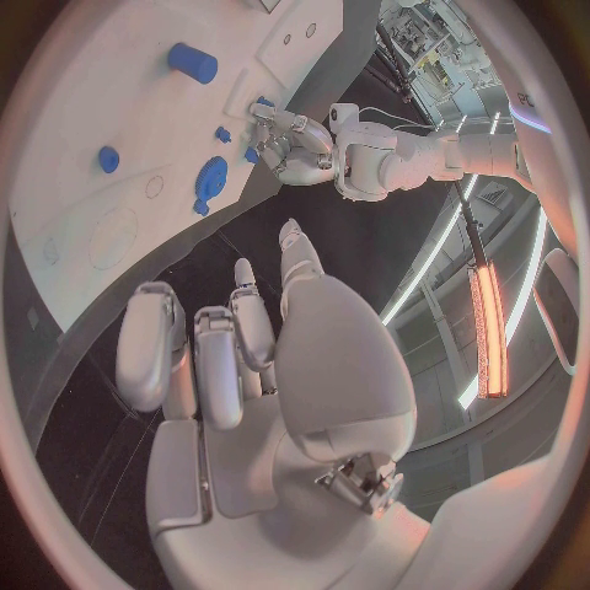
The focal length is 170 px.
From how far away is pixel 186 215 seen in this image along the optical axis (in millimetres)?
225

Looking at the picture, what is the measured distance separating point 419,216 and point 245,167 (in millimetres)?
1355

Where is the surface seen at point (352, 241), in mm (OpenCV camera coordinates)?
(428, -291, 1060)

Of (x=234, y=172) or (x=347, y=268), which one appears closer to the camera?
(x=234, y=172)

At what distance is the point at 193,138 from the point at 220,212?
0.205 meters

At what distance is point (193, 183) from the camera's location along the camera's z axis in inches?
7.58

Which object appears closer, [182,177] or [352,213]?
[182,177]

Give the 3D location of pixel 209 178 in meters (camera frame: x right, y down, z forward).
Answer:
(-0.114, -0.133, 0.199)

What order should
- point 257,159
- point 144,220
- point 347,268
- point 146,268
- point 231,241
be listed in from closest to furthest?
point 144,220 < point 146,268 < point 257,159 < point 231,241 < point 347,268

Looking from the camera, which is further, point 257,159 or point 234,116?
point 257,159

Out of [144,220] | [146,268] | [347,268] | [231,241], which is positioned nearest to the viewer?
[144,220]

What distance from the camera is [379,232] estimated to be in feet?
3.433

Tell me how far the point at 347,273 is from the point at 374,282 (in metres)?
0.243

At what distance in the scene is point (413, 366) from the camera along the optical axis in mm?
2232

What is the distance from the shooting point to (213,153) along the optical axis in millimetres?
186

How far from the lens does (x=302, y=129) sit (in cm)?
17.3

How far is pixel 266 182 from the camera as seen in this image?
48.4 centimetres

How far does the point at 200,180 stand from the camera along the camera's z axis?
191 mm

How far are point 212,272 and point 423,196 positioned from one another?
1.538 meters

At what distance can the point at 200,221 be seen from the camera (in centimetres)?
28.3

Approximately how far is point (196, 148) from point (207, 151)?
25 mm

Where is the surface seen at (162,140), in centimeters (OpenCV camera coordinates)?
(-11.3, -11.0, 9.7)

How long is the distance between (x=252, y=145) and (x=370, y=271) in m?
1.105
